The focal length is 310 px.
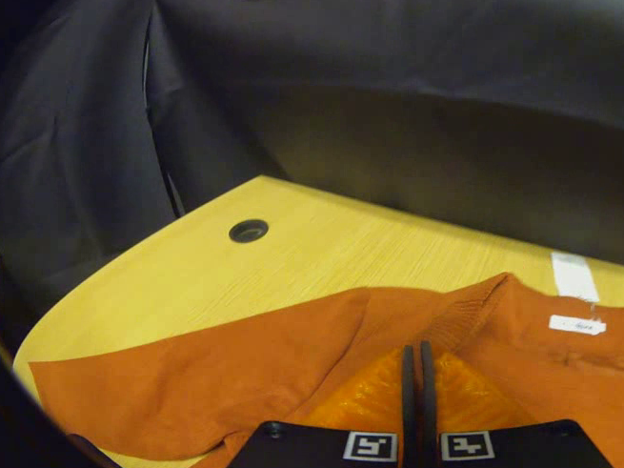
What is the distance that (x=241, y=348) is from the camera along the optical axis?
0.241m

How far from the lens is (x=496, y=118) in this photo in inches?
8.64

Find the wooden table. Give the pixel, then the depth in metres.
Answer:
[340,254], 0.338 metres

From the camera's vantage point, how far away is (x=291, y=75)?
334 millimetres

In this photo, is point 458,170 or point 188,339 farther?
point 458,170

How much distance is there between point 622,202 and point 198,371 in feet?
1.438

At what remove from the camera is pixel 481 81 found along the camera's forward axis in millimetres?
204

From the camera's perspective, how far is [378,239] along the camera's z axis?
0.354m

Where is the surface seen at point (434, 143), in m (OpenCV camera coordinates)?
(0.124, -0.109, 0.286)

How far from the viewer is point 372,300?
26.5 cm

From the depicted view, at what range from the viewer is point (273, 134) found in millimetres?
435

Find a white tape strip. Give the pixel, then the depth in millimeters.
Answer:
[572,277], 240 millimeters

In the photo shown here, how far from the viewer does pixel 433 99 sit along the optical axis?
247 mm

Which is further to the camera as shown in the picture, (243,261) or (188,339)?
(243,261)

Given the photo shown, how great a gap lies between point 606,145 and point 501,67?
4.96 inches

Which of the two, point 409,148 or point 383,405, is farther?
point 409,148

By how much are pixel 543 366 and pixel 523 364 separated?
17 mm

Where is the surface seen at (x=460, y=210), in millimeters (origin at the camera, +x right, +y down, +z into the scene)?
(180, -33, 338)

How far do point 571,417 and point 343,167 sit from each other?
404 millimetres
